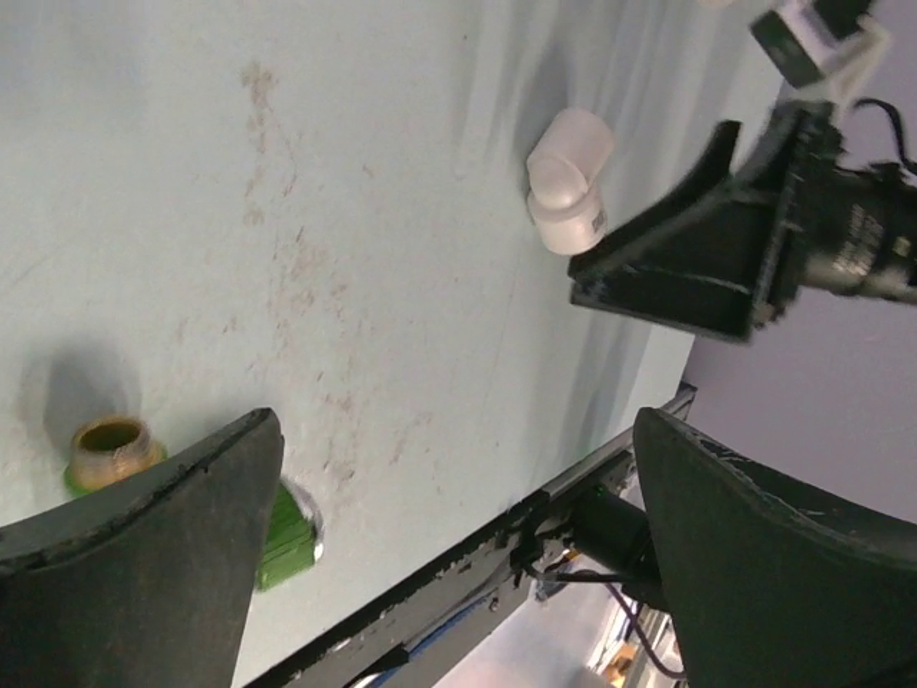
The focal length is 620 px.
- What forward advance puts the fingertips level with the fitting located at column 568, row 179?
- 17.9 centimetres
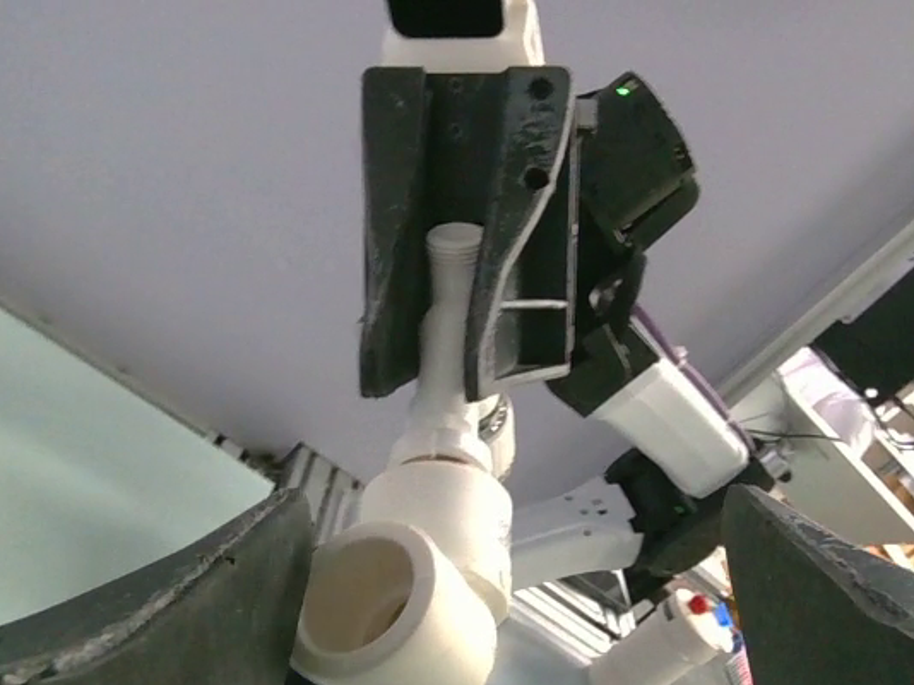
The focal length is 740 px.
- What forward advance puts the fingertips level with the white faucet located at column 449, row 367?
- 5.6 centimetres
